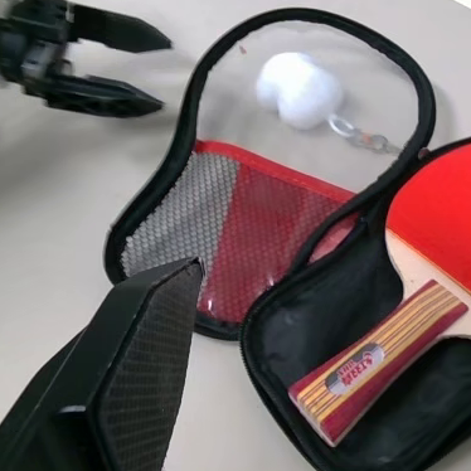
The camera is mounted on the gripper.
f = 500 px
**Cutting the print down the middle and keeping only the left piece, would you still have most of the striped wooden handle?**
no

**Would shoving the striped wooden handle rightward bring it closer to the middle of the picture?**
no

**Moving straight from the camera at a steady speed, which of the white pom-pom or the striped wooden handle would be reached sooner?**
the striped wooden handle

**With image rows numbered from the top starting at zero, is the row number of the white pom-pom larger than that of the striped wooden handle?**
no

